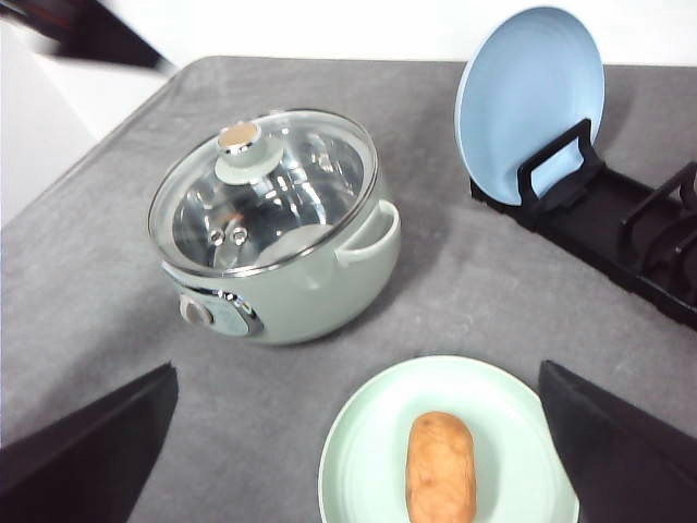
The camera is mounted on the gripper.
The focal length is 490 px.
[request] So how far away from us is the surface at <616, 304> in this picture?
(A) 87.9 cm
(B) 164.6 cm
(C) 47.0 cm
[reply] C
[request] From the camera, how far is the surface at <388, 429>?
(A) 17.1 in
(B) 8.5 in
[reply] A
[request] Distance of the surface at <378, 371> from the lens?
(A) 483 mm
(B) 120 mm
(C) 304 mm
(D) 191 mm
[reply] A
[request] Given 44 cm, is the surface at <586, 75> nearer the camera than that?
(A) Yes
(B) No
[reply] B
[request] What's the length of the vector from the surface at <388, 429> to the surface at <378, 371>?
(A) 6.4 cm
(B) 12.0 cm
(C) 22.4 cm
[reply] A
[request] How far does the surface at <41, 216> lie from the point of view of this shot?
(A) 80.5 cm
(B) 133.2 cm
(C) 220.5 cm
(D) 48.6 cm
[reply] A
